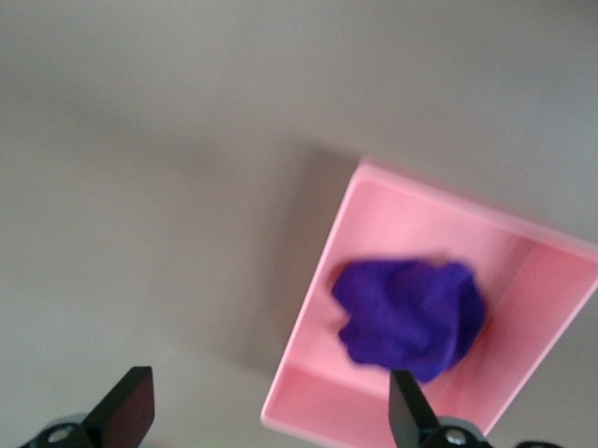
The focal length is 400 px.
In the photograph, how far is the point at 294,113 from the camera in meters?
0.426

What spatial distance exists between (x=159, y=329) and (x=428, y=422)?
506 millimetres

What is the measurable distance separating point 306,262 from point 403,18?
0.280m

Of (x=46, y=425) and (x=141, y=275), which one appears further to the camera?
(x=46, y=425)

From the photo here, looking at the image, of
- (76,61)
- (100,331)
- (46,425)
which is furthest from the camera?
(46,425)

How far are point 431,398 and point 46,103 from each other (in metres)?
0.602

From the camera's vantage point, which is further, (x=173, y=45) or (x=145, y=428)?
(x=173, y=45)

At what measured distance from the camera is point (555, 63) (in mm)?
379

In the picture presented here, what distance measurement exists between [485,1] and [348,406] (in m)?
0.477

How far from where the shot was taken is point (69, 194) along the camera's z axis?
493 mm

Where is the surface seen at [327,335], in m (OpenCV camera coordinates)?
(0.037, 0.146, 0.521)

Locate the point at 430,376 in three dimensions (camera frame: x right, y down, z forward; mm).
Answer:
(146, 170, 440)

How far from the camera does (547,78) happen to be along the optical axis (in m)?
0.385

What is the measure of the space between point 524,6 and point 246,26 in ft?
0.858

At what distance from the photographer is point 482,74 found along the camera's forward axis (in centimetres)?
39.1

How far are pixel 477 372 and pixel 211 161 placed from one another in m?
0.401

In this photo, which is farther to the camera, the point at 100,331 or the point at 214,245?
the point at 100,331

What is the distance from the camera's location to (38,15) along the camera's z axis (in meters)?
0.422

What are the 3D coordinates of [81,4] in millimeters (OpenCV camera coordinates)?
(-222, -224, 413)

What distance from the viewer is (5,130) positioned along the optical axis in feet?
1.549

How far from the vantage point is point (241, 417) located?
1.956ft

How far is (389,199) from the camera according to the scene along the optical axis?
44.5cm

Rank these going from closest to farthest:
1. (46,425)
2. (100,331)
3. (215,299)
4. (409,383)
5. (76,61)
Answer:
(409,383), (76,61), (215,299), (100,331), (46,425)
